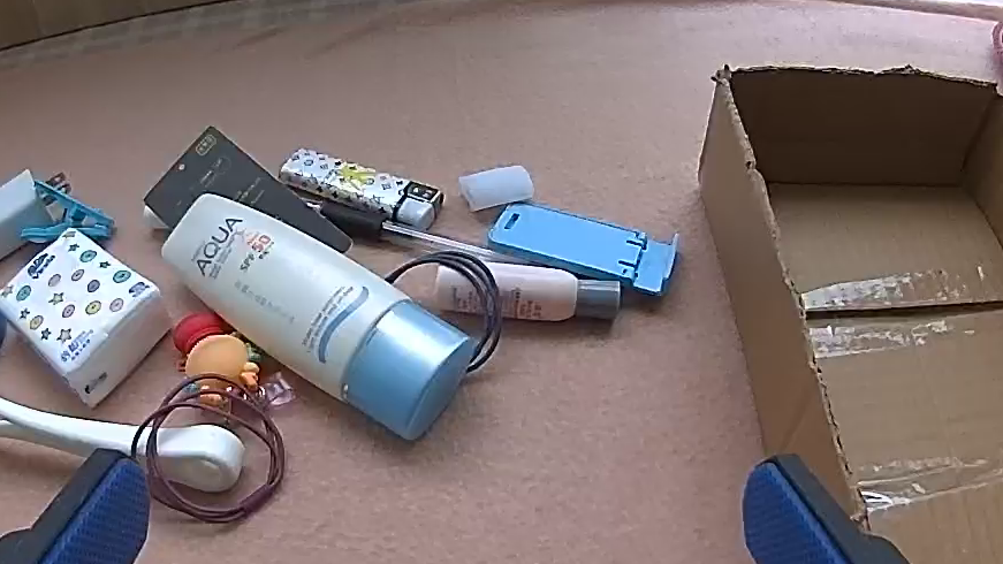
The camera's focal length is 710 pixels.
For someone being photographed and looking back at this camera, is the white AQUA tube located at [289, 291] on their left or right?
Right.

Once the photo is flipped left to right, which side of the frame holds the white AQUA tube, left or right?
Right.

